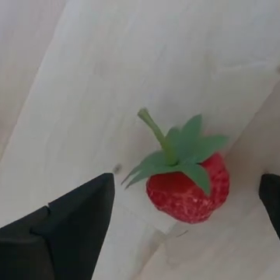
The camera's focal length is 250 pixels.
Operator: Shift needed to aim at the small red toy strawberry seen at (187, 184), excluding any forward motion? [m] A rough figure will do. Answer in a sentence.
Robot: You point straight at the small red toy strawberry seen at (187, 184) after moving 0.00 m to the left and 0.01 m up.
